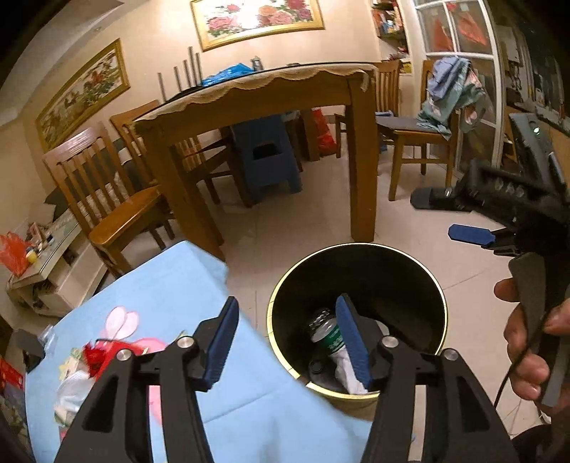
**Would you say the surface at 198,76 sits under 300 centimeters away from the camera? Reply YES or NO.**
YES.

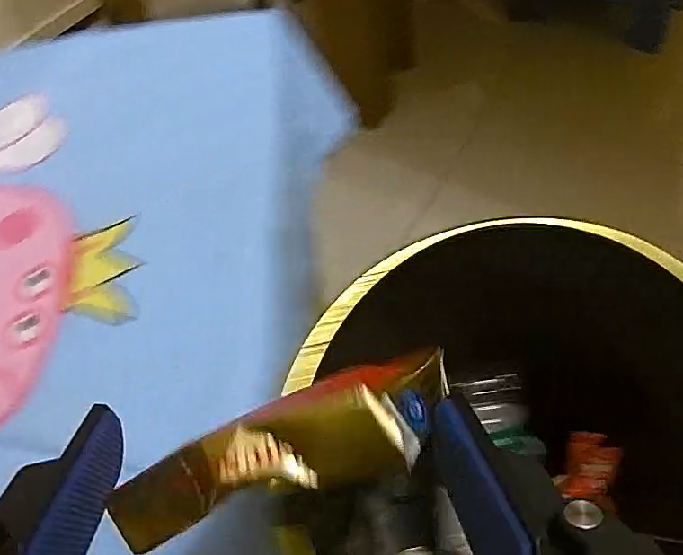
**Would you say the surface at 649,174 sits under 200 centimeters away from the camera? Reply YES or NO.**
YES.

